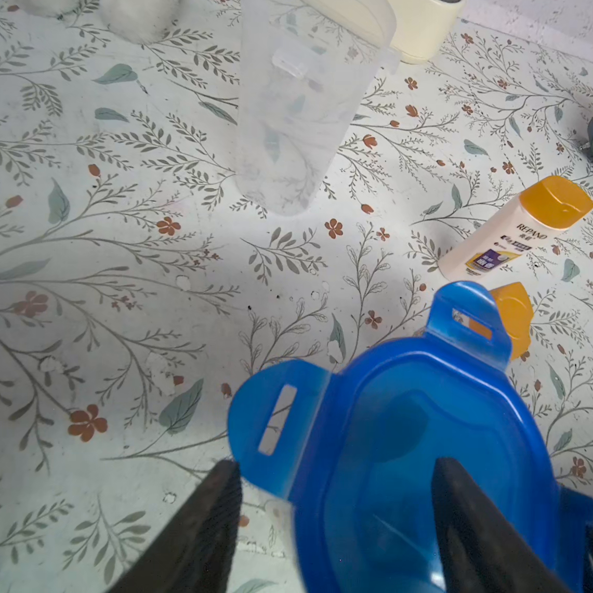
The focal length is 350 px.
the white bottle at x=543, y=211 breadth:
3.5 centimeters
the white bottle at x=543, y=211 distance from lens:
22.1 centimeters
